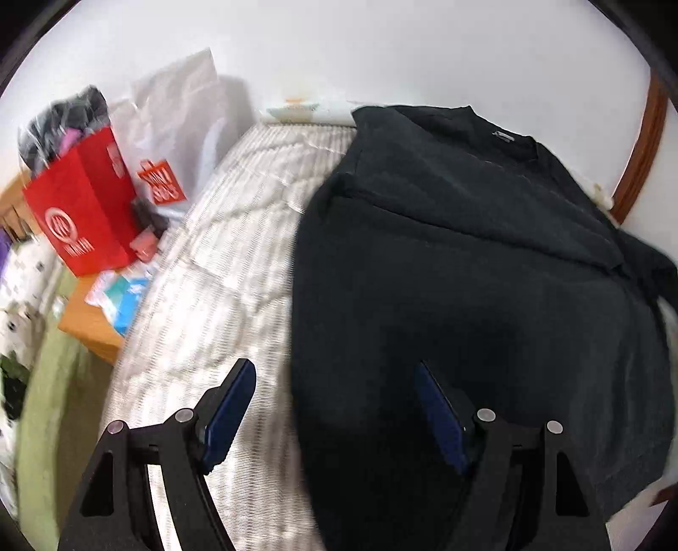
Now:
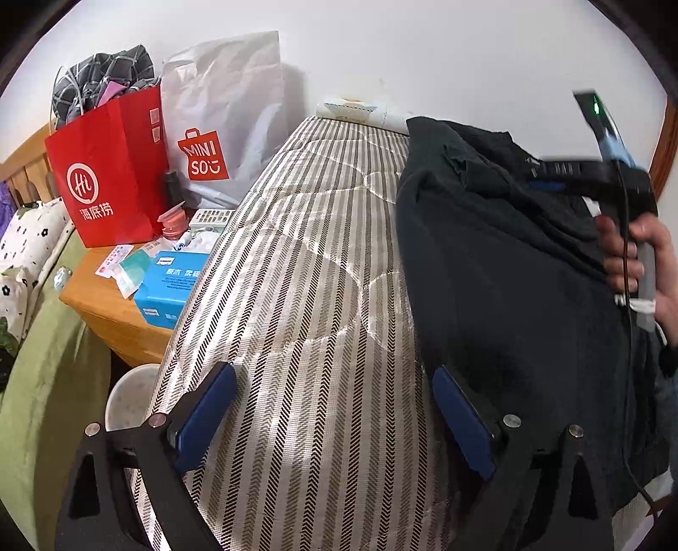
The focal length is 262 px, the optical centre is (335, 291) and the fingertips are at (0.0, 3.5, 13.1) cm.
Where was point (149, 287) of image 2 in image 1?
[124, 315]
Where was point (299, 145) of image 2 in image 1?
[232, 163]
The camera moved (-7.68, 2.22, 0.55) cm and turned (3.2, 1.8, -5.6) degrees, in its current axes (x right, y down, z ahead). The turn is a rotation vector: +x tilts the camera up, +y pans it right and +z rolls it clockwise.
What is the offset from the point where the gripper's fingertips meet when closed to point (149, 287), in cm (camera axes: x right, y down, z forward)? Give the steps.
Match in image 1: (124, 315)
Lens distortion: too large to triangulate
Estimated depth ~ 25.5 cm
Right of the camera ~ -22.1 cm
Down from the camera ~ -0.5 cm
Offset = (right, down, depth) - fingertips = (-22.1, -0.5, 25.5) - (0.0, 3.5, 13.1) = (-22.1, -4.0, 12.4) cm
Between the fingers? no
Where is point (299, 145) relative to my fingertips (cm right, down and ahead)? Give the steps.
Match in image 1: (232, 163)
Lens distortion: too large to triangulate
Estimated depth ~ 28.6 cm
Right of the camera ~ -4.4 cm
Down from the camera ~ -18.1 cm
Offset = (right, down, depth) - fingertips = (-4.4, -18.1, 28.6) - (0.0, 3.5, 13.1) = (-4.4, -21.6, 15.5) cm
Between the fingers? no
